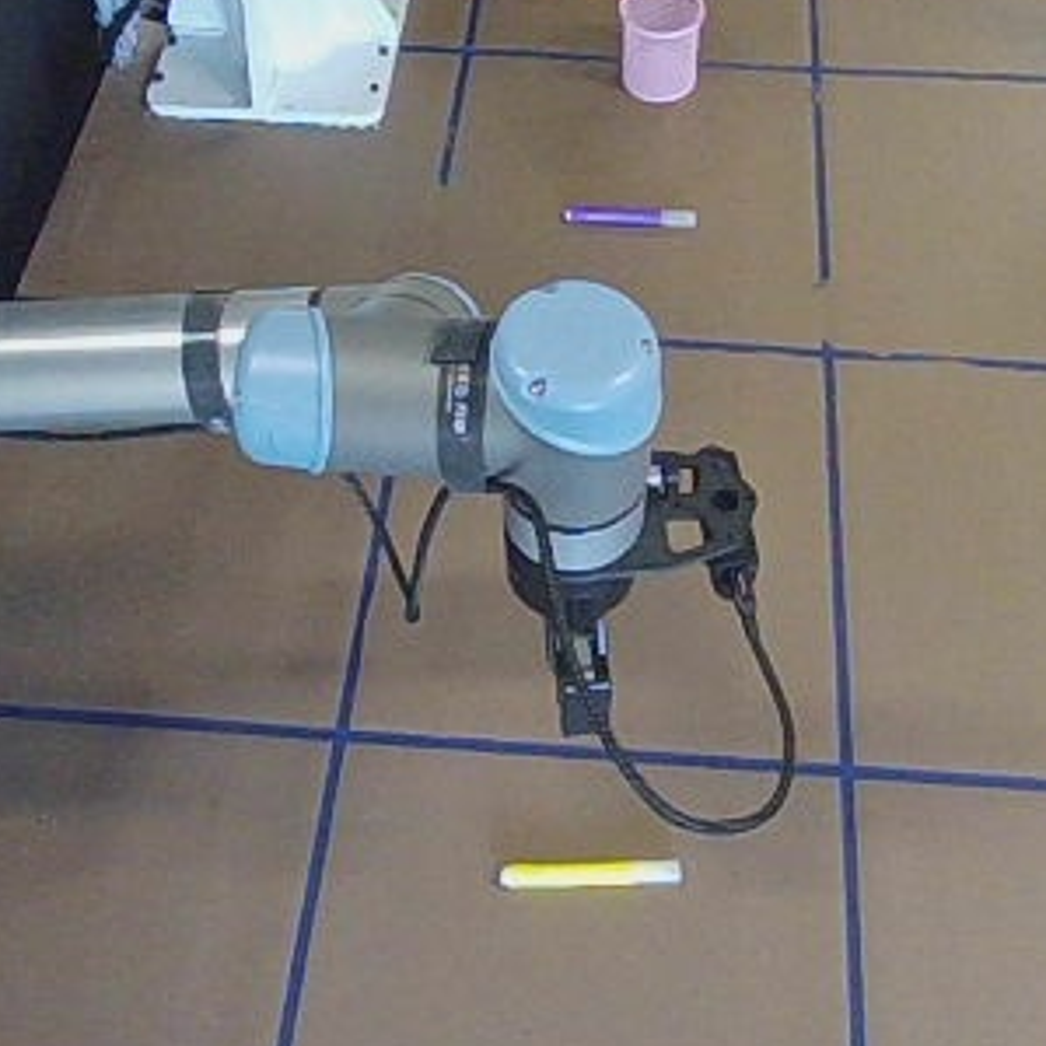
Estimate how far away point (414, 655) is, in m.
1.06
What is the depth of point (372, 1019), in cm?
90.8
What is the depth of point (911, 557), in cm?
111.4
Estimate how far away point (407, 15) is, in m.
1.50
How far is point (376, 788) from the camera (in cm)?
100.1
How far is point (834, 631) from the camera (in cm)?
107.1
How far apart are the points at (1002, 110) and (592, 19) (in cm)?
47.6
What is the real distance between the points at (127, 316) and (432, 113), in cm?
75.6
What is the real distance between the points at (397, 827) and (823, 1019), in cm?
33.8
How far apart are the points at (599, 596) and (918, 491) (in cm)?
54.2
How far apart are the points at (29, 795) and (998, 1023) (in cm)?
73.6
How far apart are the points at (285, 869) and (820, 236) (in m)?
0.78
